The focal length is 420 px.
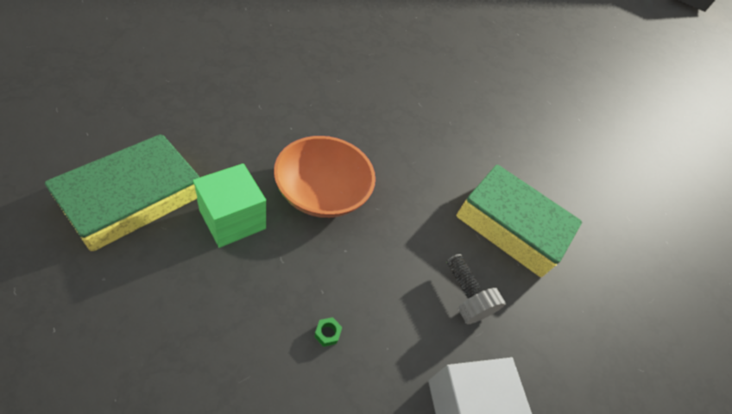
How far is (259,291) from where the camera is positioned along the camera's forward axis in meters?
0.362

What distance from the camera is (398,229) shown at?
42.7cm

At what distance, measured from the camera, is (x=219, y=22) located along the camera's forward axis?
57.0 centimetres

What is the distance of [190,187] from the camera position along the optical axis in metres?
0.385

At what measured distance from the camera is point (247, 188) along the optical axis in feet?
1.201

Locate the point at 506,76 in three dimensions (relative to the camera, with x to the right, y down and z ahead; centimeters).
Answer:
(20.8, -19.4, 62.6)

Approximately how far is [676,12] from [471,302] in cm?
91.6

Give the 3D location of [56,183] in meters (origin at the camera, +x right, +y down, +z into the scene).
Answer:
(-0.259, -0.020, 0.354)

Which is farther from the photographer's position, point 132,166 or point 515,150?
point 515,150

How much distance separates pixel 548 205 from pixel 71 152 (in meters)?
0.477

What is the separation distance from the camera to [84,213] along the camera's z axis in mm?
343

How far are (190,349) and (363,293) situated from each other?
0.147 m

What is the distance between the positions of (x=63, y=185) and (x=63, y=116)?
119mm

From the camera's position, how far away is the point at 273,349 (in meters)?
0.336

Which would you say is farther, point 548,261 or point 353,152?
point 353,152

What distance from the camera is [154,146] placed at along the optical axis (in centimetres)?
39.5

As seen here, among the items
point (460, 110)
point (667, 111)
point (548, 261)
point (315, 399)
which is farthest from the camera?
point (667, 111)
